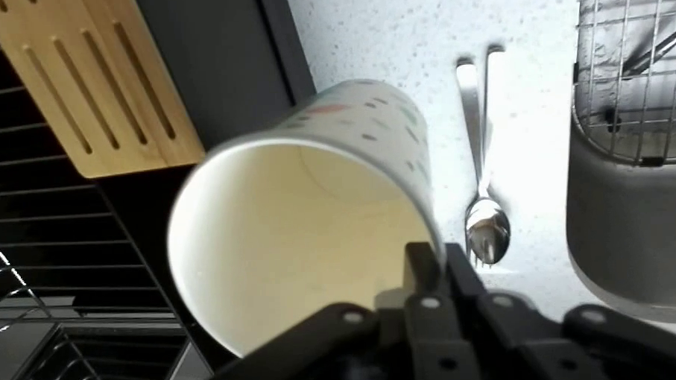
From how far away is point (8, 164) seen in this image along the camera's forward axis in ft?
1.272

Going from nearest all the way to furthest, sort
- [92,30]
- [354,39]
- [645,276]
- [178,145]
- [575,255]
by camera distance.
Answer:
[92,30] < [178,145] < [354,39] < [575,255] < [645,276]

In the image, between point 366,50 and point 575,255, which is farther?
point 575,255

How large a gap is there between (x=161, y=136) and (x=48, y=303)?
36.4 centimetres

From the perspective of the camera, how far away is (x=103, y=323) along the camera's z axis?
0.480 metres

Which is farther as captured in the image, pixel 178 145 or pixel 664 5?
pixel 664 5

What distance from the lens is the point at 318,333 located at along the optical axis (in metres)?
0.111

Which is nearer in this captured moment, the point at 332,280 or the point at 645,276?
the point at 332,280

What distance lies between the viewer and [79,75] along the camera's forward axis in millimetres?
204

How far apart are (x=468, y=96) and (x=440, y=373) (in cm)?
30.7

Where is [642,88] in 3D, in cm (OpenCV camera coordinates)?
(31.6, -10.5, 57.9)

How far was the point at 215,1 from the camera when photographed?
24.0cm

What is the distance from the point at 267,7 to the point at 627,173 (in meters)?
0.486

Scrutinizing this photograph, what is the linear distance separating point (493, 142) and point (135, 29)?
0.898 feet

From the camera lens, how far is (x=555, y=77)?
35.9 centimetres

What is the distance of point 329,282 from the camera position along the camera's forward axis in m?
0.211

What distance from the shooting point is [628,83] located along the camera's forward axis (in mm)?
579

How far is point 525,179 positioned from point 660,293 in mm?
208

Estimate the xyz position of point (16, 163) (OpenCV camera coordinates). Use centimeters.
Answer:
(-22.6, -1.8, 38.4)

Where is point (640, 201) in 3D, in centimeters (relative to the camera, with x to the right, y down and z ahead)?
(32.3, 1.3, 58.9)

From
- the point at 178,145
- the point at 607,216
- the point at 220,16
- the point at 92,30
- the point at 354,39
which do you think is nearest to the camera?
the point at 92,30

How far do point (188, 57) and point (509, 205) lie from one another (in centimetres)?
28.9

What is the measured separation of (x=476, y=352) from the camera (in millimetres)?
119
